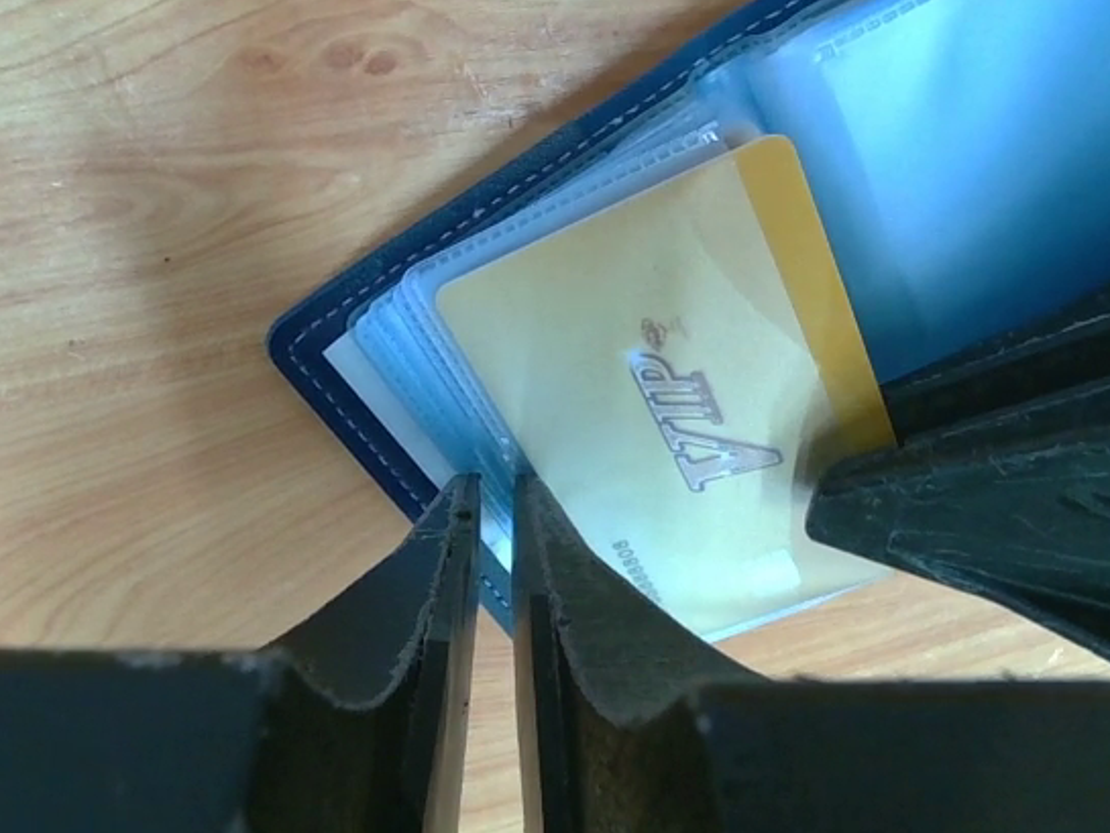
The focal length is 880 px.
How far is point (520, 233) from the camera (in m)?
0.13
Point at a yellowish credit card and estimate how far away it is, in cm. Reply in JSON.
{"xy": [654, 335], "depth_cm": 13.0}
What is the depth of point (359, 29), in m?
0.12
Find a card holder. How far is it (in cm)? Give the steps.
Location: (972, 127)
Opposite edges: (742, 11), (934, 356)
Size in the image = sqrt((934 - 742)^2 + (356 - 11)^2) = 395 px
Physical size: about 6.1 cm
Distance = focal length * physical size / size in the image = 880 * 6.1 / 395 = 13.6 cm
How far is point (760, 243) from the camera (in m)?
0.12
